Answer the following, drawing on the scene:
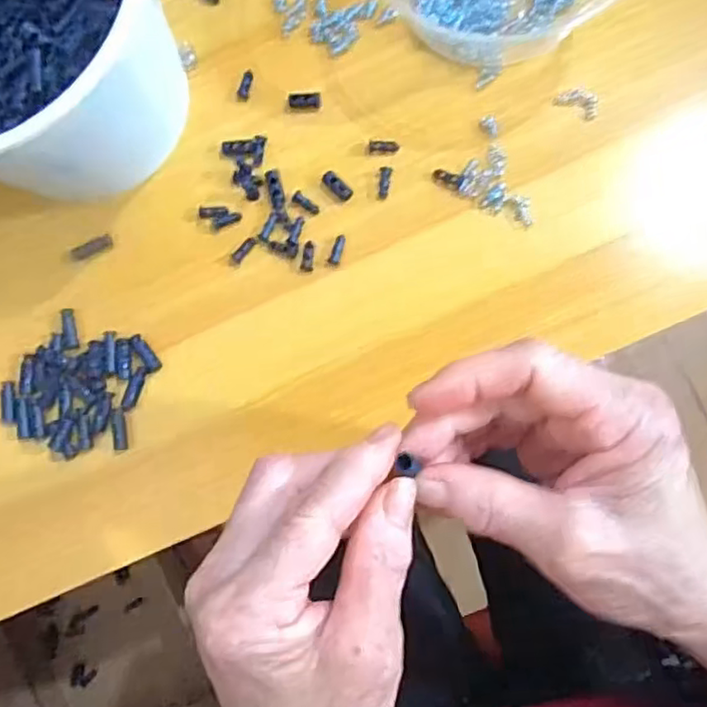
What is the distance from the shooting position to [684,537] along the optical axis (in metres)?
0.211

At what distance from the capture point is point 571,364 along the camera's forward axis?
0.713 feet

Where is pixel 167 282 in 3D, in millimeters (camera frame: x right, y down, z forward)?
(-105, -40, 365)

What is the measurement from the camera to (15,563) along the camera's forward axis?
14.25 inches

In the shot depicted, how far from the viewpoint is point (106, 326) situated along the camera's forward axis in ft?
1.196

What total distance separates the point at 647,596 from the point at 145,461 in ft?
0.839

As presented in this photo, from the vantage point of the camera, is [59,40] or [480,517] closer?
[480,517]

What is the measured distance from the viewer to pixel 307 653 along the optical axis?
203 millimetres

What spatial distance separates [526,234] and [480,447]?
0.137 meters

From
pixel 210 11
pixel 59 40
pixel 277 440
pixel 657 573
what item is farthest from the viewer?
pixel 210 11

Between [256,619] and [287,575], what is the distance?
1.6 centimetres

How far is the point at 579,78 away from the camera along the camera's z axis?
0.353 m

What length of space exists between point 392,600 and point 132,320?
0.227m

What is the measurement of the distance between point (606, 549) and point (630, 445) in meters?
0.035

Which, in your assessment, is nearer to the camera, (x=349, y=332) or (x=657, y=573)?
(x=657, y=573)

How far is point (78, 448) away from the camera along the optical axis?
1.175 ft

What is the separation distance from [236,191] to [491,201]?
142 mm

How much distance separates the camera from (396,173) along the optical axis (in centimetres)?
35.9

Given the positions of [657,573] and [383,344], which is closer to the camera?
[657,573]

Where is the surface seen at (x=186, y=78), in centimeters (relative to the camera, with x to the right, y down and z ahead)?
(-9.8, -16.1, 37.9)

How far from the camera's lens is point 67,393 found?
36.1 cm

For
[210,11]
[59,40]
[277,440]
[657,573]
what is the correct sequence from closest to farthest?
[657,573], [59,40], [277,440], [210,11]

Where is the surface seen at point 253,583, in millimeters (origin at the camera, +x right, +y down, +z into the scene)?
(-31, 71, 200)
